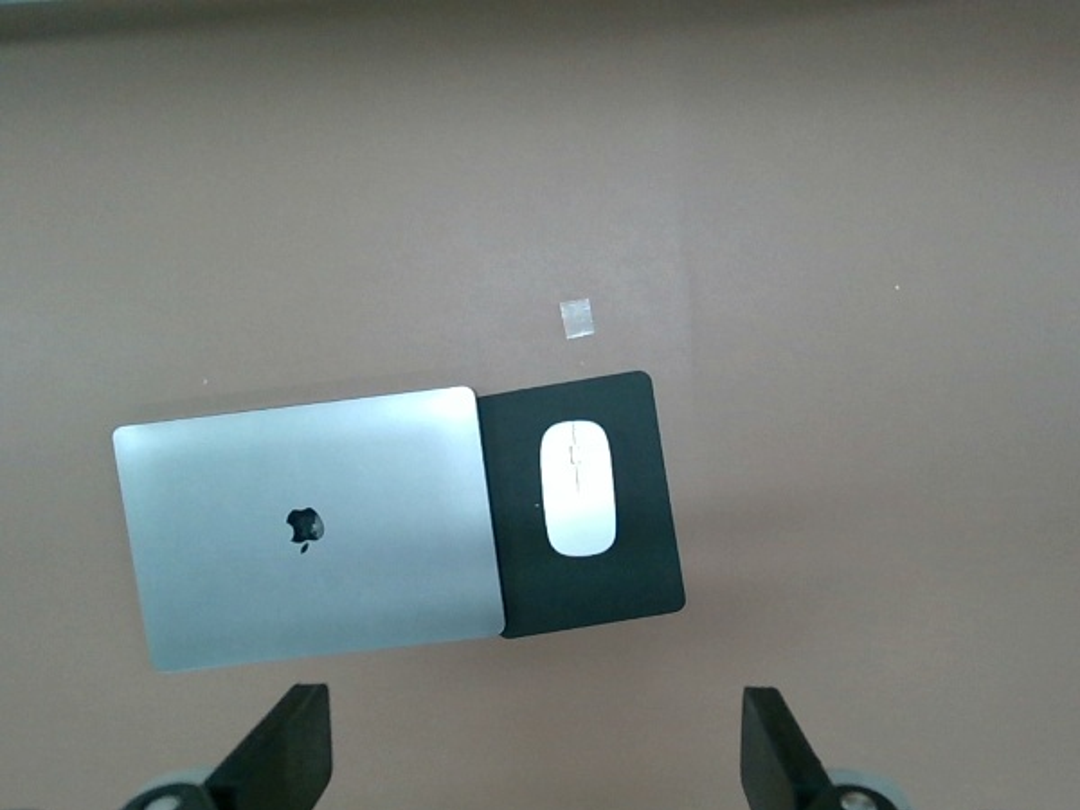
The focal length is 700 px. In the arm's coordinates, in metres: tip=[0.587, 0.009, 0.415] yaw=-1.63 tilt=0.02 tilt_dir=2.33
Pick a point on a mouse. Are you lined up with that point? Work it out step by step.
Mouse: at (578, 486)
Going straight down, the gripper lands at: (576, 463)
Gap right in the image ≈ 0.001 m
Gap up in the image ≈ -0.020 m
Image right, in the arm's axes = (cos(yaw), sin(yaw)) = (cos(-1.63), sin(-1.63)) = (-0.059, -0.998)
Image up, in the arm's axes = (-sin(yaw), cos(yaw)) = (0.998, -0.059)
Move = gap right * image right + gap up * image up = 0.001 * (-0.059, -0.998) + (-0.020) * (0.998, -0.059) = (-0.020, 0.000) m
New position = tip + move = (0.587, 0.009) + (-0.020, 0.000) = (0.567, 0.009) m
Length of the move = sqrt((-0.020)^2 + 0.000^2) = 0.02000 m
Lined up (within 0.02 m)? 0.02000 >= 0.02, so no
